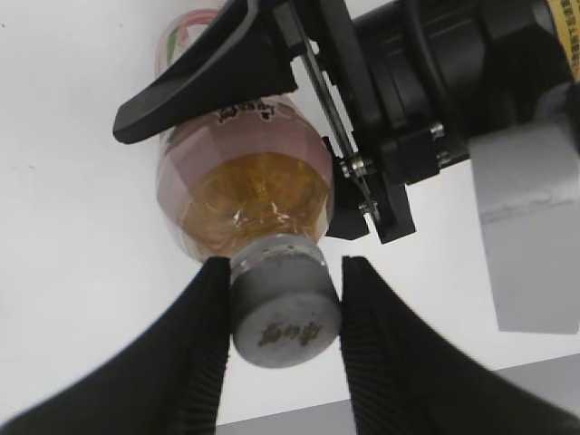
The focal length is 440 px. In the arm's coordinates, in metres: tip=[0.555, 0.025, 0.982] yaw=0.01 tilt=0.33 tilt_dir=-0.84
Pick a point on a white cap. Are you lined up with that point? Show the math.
White cap: at (283, 315)
Where the gripper would land: (287, 294)
Gap right in the image ≈ -0.004 m
Gap up in the image ≈ 0.005 m (as if seen from straight overhead; perspective puts the point's pixel below the landing spot)
Image right, in the arm's axes = (cos(yaw), sin(yaw)) = (cos(0.01), sin(0.01)) = (1.000, 0.010)
Image up, in the arm's axes = (-sin(yaw), cos(yaw)) = (-0.010, 1.000)
Move = gap right · image right + gap up · image up = -0.004 · (1.000, 0.010) + 0.005 · (-0.010, 1.000) = (-0.004, 0.005) m
New position = tip + move = (0.555, 0.025) + (-0.004, 0.005) = (0.551, 0.030) m
Length of the move = √((-0.004)² + 0.005²) = 0.006 m
Lined up (within 0.02 m)? 0.006 < 0.02, so yes
